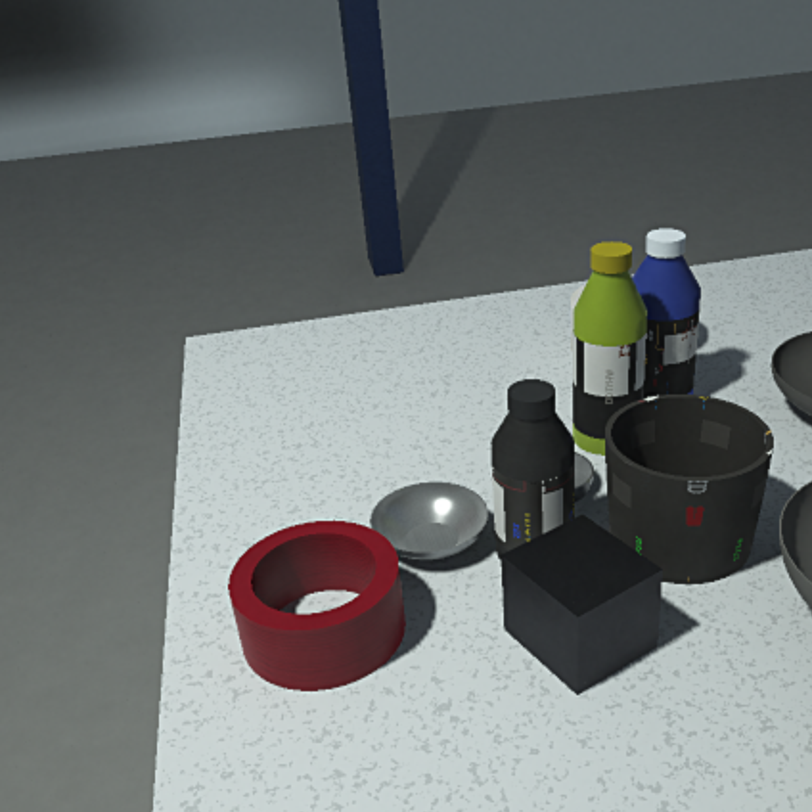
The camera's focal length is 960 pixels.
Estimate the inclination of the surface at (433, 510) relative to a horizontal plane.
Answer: ~35°
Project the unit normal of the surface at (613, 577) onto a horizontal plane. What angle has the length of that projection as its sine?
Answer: ~0°
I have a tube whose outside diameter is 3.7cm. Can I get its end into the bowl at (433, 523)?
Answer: yes
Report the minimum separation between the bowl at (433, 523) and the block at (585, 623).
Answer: ~6.2cm
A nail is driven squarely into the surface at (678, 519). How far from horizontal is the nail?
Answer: ~4°
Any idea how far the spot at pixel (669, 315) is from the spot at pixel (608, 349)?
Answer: ~8.0cm
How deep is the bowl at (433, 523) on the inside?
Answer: ~2.1cm
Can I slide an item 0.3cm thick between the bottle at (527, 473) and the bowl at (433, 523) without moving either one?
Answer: yes
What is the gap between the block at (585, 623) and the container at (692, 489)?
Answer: ~3.3cm
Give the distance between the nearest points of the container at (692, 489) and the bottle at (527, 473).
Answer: ~2.1cm
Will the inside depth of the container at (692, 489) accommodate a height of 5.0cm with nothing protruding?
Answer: yes
